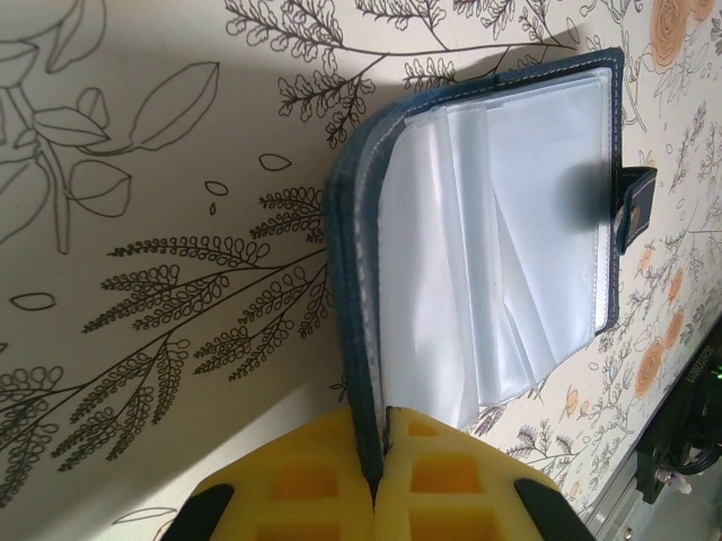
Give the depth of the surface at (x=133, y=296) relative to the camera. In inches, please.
3.1 in
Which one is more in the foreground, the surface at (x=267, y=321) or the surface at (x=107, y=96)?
the surface at (x=107, y=96)
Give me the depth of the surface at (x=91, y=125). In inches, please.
2.7 in
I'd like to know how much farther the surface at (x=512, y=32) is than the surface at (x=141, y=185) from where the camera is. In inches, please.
2.0 in
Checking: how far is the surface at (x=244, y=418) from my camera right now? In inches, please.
3.9 in
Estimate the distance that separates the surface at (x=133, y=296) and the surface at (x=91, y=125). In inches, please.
1.1 in
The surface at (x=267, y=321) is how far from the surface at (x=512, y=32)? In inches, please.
4.2 in
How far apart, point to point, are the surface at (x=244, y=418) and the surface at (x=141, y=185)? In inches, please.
2.1 in
